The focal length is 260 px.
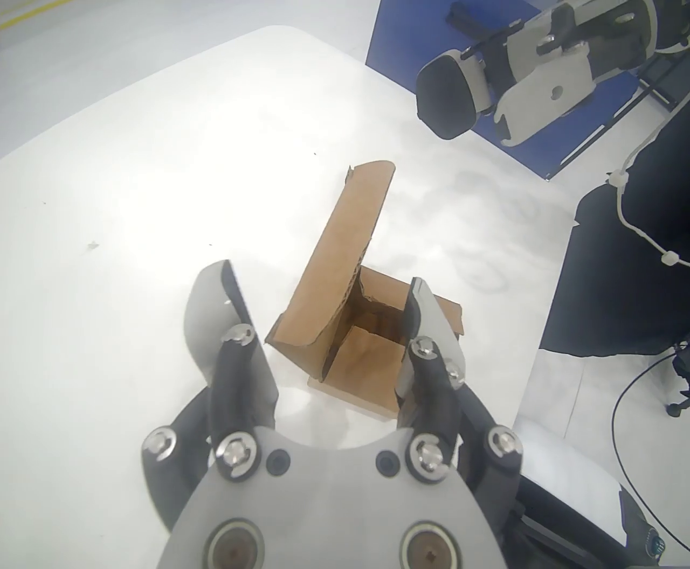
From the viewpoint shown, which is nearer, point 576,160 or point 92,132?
point 92,132

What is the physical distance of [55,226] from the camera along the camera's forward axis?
233 millimetres

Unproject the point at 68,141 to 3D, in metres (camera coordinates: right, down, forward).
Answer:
(-0.308, -0.164, 0.269)

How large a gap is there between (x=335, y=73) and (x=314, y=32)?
190.7 cm

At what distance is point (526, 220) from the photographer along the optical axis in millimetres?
343

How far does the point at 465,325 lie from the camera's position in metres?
0.27

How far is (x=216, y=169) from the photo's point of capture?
289 millimetres

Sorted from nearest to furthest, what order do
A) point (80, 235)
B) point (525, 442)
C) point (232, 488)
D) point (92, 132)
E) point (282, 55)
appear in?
point (232, 488), point (80, 235), point (92, 132), point (282, 55), point (525, 442)

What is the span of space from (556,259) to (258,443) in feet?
1.35

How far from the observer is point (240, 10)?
1.68m

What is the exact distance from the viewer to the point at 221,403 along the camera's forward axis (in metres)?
0.07

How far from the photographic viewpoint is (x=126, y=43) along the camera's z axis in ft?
4.54

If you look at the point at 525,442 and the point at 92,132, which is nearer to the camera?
the point at 92,132

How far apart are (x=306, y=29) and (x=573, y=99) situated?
233.3 centimetres

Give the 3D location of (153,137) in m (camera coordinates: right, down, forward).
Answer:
(-0.216, -0.174, 0.292)

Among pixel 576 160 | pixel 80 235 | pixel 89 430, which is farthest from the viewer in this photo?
pixel 576 160

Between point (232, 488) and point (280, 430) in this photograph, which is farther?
point (280, 430)

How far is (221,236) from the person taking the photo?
259 millimetres

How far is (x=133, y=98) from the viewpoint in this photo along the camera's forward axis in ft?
1.01

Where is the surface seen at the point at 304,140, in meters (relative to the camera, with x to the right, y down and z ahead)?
(-0.040, -0.186, 0.330)

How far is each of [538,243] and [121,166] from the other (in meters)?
0.52

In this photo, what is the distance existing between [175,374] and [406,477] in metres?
0.21

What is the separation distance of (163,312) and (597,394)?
156.4cm
